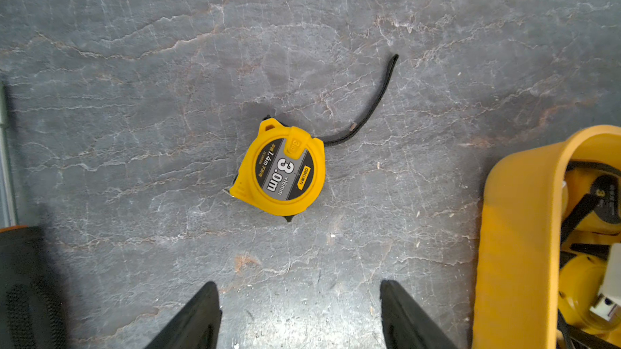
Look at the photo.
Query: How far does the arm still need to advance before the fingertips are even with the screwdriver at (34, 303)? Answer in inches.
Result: approx. 1.0 inches
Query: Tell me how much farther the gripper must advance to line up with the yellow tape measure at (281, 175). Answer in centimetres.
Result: approx. 7.5 centimetres
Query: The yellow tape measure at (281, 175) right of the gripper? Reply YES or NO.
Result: NO
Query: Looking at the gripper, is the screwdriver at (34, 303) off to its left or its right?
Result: left
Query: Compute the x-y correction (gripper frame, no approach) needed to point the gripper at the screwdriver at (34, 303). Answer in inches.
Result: left 6.3 inches; down 1.7 inches
